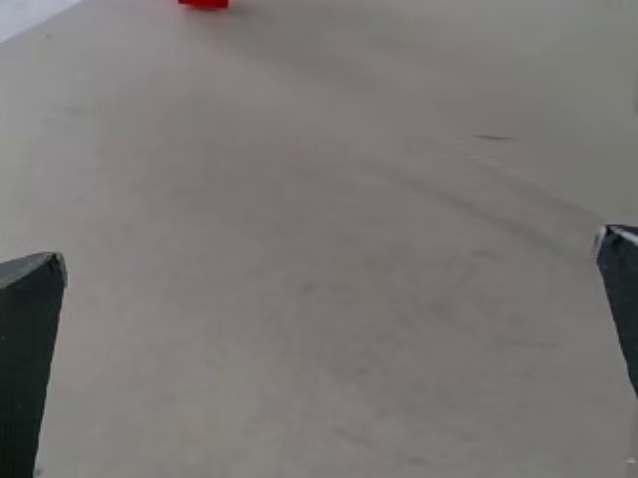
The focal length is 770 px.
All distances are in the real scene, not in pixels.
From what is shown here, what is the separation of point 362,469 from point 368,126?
198 millimetres

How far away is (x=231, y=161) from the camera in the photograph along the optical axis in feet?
1.110

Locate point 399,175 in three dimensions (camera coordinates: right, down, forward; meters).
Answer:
(0.036, -0.029, 0.356)

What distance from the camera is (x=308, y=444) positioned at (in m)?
0.232

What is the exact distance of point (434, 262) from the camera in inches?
12.25

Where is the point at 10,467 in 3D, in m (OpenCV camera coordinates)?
(-0.033, 0.025, 0.079)

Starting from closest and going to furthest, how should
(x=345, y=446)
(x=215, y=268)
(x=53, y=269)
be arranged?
(x=53, y=269)
(x=345, y=446)
(x=215, y=268)

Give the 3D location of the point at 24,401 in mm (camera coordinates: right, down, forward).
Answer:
(-33, 18, 84)

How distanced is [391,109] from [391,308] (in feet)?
0.487

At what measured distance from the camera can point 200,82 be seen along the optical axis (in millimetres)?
384

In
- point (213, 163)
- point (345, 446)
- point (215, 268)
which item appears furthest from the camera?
point (213, 163)

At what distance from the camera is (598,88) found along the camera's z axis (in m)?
0.471

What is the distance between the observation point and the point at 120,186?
30.9 centimetres

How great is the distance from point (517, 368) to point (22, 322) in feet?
0.711

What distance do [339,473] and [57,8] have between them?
0.315 metres

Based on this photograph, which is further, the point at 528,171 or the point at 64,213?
the point at 528,171

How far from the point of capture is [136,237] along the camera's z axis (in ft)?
0.945

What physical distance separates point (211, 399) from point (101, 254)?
0.247 feet

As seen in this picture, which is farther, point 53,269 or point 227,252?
point 227,252

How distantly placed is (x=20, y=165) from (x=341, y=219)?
135 millimetres

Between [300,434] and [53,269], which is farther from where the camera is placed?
[300,434]

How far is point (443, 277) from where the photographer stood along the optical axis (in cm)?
30.5

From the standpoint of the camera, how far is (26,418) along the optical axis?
0.085 meters
